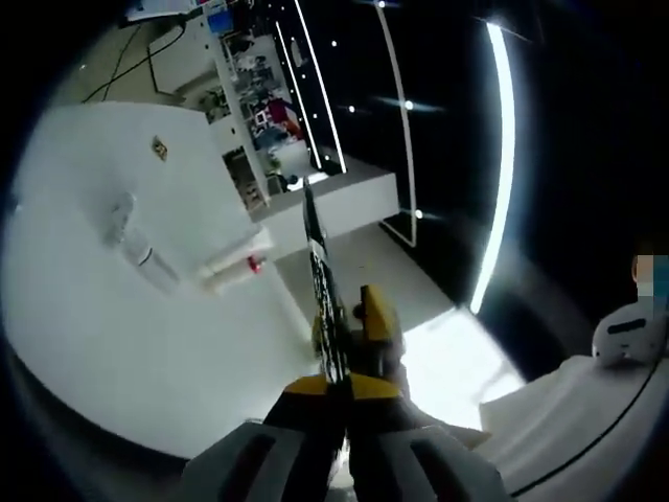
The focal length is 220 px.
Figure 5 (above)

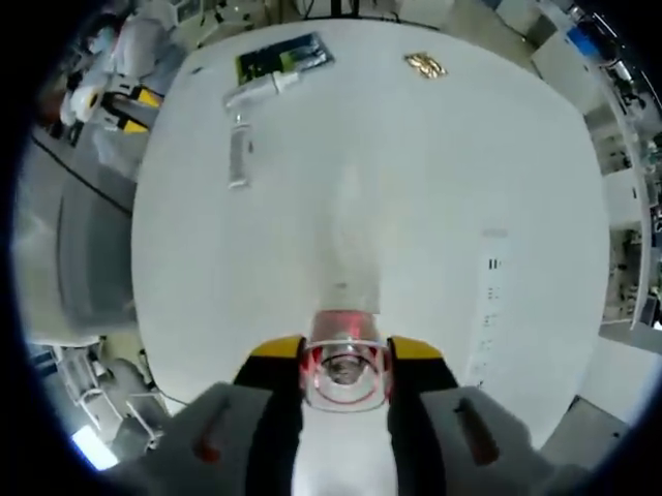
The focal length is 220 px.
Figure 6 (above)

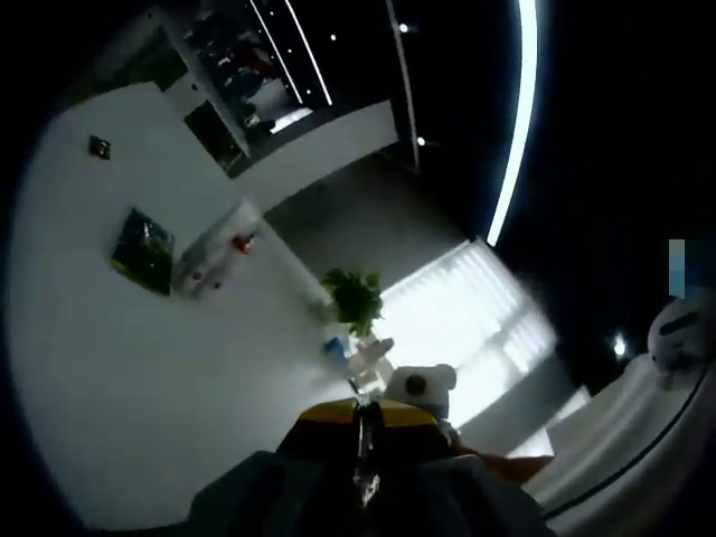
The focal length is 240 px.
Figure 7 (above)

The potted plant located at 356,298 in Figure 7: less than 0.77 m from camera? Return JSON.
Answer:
{"answer": false}
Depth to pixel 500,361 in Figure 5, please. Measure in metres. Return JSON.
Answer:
{"answer_m": 2.04}
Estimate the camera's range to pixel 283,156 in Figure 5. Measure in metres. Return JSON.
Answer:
{"answer_m": 5.48}
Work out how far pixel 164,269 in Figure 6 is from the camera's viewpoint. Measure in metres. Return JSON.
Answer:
{"answer_m": 0.25}
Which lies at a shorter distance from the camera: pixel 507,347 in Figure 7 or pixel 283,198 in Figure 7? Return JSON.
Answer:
{"answer": "pixel 507,347 in Figure 7"}
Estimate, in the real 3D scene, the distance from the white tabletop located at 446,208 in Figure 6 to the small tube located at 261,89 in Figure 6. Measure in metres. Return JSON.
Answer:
{"answer_m": 0.30}
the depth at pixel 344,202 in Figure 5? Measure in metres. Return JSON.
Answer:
{"answer_m": 2.86}
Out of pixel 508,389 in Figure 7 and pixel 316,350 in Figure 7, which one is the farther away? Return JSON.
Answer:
{"answer": "pixel 508,389 in Figure 7"}
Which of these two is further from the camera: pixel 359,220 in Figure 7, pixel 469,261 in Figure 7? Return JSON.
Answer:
{"answer": "pixel 359,220 in Figure 7"}
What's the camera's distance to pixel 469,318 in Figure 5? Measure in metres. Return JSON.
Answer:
{"answer_m": 2.55}
